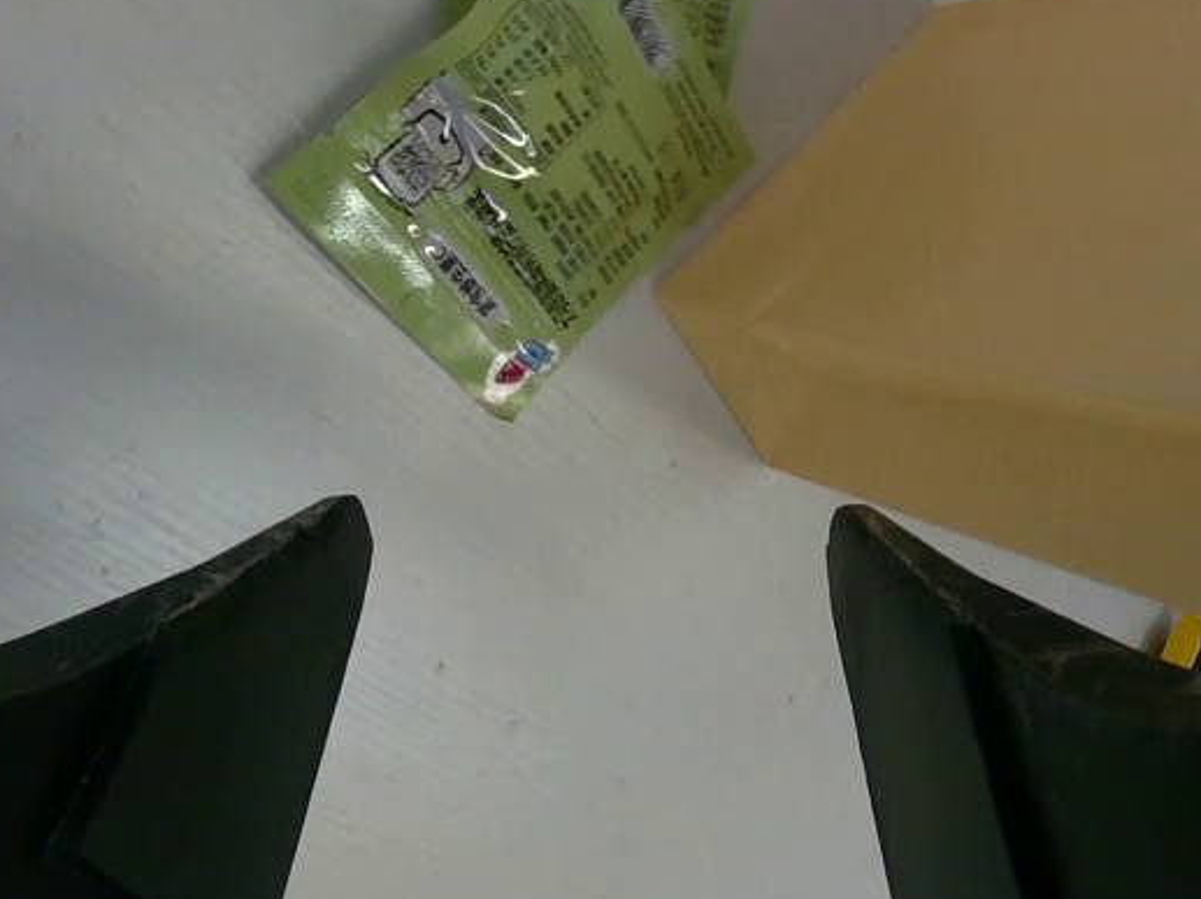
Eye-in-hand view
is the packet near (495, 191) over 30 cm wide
No
